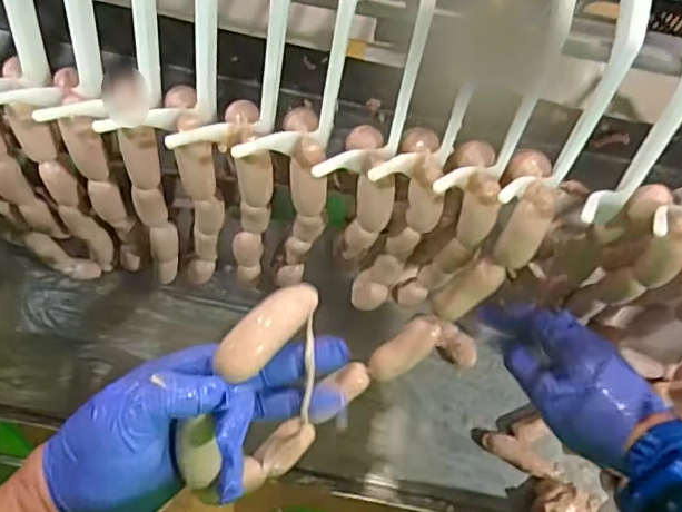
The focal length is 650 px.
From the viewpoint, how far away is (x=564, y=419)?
18.35 inches

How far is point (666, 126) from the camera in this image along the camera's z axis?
0.378 m

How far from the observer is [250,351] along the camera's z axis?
0.329m

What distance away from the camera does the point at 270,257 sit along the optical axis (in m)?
0.631

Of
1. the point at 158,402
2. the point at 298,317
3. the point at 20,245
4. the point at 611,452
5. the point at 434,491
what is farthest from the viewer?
the point at 434,491

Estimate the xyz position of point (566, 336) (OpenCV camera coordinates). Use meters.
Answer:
(0.166, 0.060, 0.492)

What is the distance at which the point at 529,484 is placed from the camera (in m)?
0.652

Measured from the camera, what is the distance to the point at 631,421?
0.449 m

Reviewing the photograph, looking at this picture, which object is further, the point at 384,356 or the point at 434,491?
the point at 434,491

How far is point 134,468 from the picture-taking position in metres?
0.313

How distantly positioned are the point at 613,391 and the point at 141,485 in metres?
0.319

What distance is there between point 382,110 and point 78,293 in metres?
0.392

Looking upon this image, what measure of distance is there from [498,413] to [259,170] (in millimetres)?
392

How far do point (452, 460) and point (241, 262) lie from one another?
30.2cm

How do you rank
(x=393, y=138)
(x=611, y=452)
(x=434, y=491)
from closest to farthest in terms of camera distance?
(x=393, y=138)
(x=611, y=452)
(x=434, y=491)

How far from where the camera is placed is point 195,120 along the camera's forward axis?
1.355 ft

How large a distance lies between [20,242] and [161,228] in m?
0.161

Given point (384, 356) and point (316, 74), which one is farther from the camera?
point (316, 74)

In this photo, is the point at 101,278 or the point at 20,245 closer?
the point at 20,245

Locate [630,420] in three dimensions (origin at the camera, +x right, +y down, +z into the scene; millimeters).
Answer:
(194, 110, 450)

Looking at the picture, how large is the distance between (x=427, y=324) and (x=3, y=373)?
1.445 ft

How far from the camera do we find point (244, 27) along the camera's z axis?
2.566 feet

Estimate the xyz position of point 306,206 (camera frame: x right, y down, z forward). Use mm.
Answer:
(-23, -33, 437)
